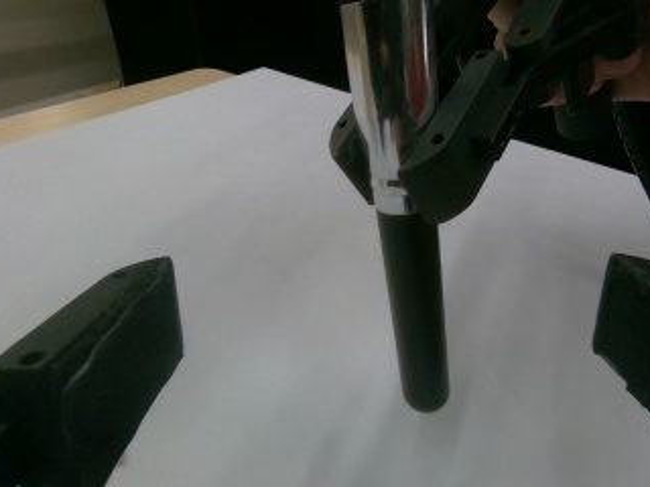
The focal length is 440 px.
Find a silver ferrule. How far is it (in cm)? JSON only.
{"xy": [388, 45], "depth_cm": 9.6}
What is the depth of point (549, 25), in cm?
10.9
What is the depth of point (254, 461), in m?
0.174
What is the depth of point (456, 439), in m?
0.194
